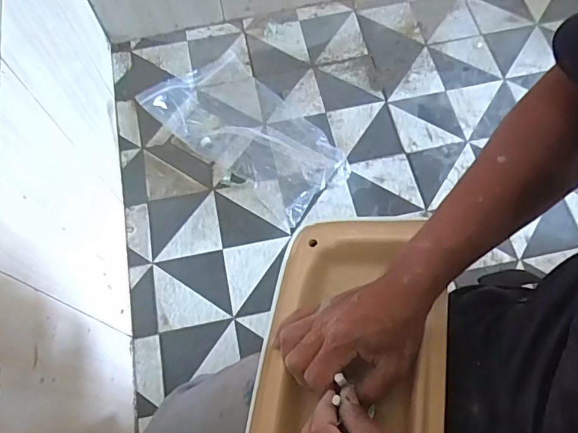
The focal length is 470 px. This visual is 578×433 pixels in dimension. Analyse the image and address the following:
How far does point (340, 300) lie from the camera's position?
1.434 feet

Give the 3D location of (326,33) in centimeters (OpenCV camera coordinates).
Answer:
(8.6, -41.3, 106.6)

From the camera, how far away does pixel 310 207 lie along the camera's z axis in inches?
33.66

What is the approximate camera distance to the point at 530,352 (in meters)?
0.356

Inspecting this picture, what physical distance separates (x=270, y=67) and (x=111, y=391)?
2.343ft

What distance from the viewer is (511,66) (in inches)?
40.30

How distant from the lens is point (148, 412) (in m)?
0.725

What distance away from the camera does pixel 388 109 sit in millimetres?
964

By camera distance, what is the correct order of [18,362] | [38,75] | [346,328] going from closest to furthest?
[346,328], [18,362], [38,75]

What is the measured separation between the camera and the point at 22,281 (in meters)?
0.476

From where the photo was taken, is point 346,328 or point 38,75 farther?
point 38,75

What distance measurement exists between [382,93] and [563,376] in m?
0.773

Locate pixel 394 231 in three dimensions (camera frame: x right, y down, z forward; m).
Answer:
(0.111, 0.016, 0.495)

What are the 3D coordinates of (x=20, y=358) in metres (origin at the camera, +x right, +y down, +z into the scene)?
(-0.254, 0.135, 0.441)

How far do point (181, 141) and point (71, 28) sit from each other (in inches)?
10.57

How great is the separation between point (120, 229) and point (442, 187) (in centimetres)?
60.1

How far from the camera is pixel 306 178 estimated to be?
893 millimetres

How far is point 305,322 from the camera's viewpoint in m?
0.433

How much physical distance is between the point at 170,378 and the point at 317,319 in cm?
42.7

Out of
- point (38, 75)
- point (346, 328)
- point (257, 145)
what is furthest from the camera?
point (257, 145)

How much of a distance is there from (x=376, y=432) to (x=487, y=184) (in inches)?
8.76

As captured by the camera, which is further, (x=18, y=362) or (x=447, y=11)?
(x=447, y=11)
